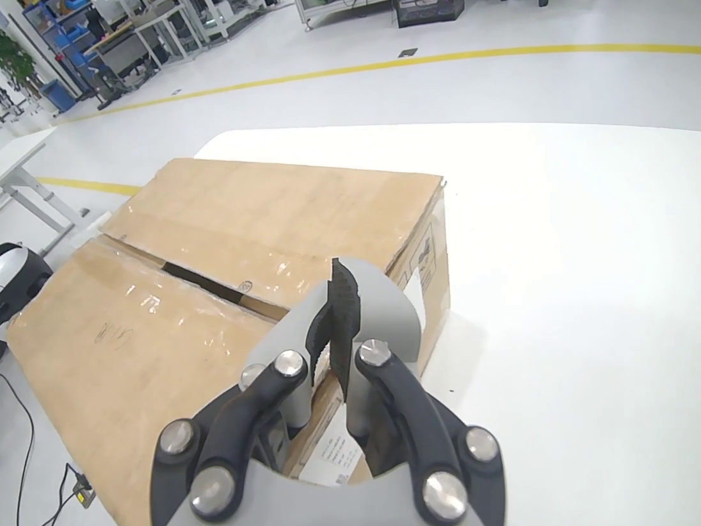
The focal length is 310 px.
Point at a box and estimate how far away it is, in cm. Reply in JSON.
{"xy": [150, 321], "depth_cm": 19.9}
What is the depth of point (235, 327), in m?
0.17
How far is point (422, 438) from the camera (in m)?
0.07
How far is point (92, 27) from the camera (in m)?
3.80
